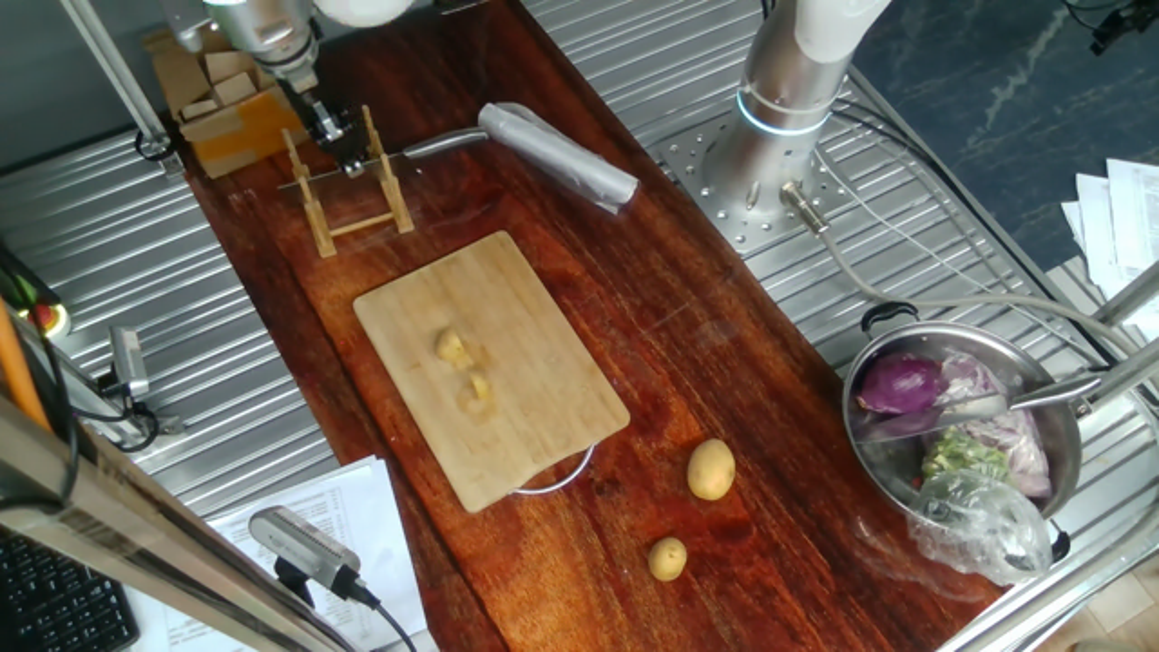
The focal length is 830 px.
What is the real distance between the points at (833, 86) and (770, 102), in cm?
7.7
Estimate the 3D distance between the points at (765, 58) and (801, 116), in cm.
9.4
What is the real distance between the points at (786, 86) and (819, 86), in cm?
3.9
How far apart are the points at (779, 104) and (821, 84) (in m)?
0.056
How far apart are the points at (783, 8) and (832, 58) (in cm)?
8.6
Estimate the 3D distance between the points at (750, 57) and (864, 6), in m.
0.168
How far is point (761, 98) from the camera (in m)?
1.052
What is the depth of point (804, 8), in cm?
89.5
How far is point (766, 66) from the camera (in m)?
1.011
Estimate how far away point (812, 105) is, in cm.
104.0
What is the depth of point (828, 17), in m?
0.901
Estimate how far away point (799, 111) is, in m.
1.045
